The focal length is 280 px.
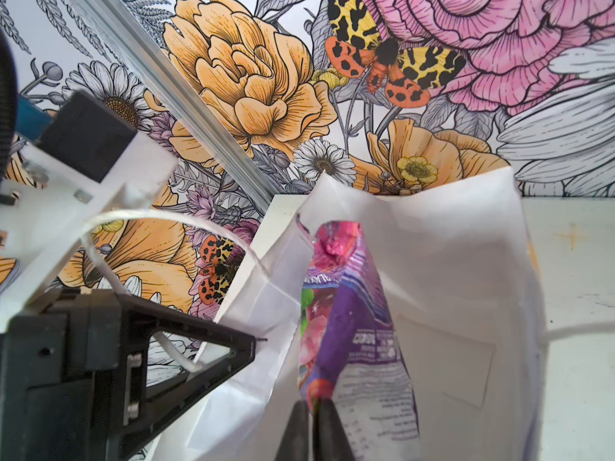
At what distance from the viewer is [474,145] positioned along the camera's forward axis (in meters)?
0.359

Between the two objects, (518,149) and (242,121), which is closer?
(518,149)

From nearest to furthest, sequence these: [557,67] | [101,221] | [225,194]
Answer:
[101,221] < [557,67] < [225,194]

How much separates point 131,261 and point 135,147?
1.277 feet

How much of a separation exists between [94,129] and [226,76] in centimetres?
34.6

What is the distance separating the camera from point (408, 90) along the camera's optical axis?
337 mm

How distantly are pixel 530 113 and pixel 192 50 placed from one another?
1.420ft

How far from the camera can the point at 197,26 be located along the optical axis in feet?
1.266

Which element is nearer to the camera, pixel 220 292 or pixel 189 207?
pixel 189 207

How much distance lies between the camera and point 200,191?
1.784 ft

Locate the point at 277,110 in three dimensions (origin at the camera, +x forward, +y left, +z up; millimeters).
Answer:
(450, 46, 170)

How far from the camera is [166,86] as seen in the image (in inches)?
18.39

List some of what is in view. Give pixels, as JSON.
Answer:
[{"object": "purple snack packet", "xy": [352, 318]}]

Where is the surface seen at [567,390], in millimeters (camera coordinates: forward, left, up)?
(264, -256, -147)

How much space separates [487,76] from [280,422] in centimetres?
35.8

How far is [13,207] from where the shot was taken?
0.118 metres

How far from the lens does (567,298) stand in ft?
0.992

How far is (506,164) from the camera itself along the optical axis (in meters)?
0.362
